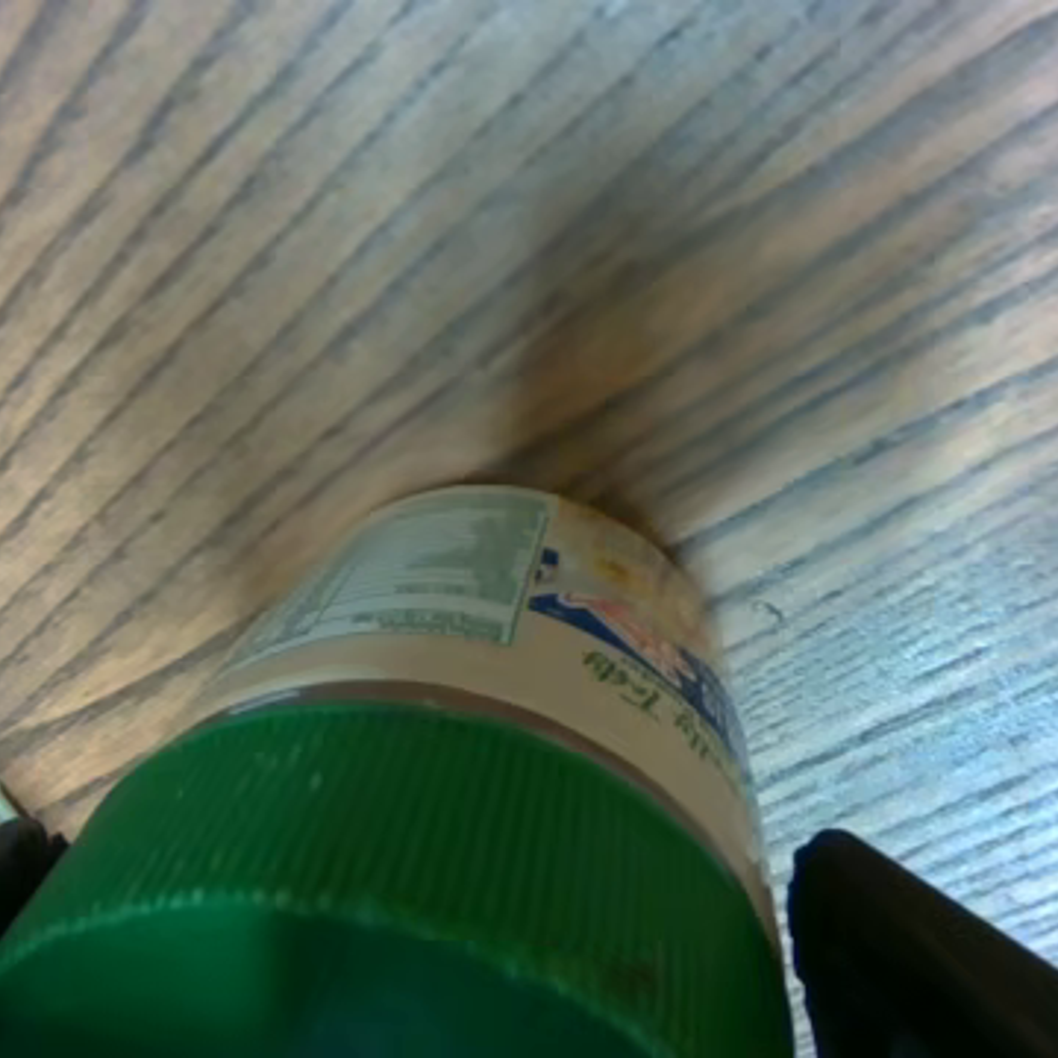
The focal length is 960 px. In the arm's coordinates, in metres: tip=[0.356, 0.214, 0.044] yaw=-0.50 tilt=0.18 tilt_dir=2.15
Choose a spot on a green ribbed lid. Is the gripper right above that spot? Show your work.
Green ribbed lid: at (368, 880)
Where the gripper would land: (511, 645)
Gap right in the image ≈ 0.000 m
Gap up in the image ≈ 0.024 m (measured in the arm's xy plane; from this camera angle, the point appears below the landing spot)
Image right, in the arm's axes = (cos(yaw), sin(yaw)) = (cos(-0.50), sin(-0.50)) = (0.878, -0.479)
Image up, in the arm's axes = (-sin(yaw), cos(yaw)) = (0.479, 0.878)
Move = gap right · image right + gap up · image up = 0.000 · (0.878, -0.479) + 0.024 · (0.479, 0.878) = (0.011, 0.021) m
New position = tip + move = (0.356, 0.214) + (0.011, 0.021) = (0.367, 0.235) m
Length of the move = √(0.011² + 0.021²) = 0.024 m
Lined up (within 0.02 m)? 0.024 ≥ 0.02, so no
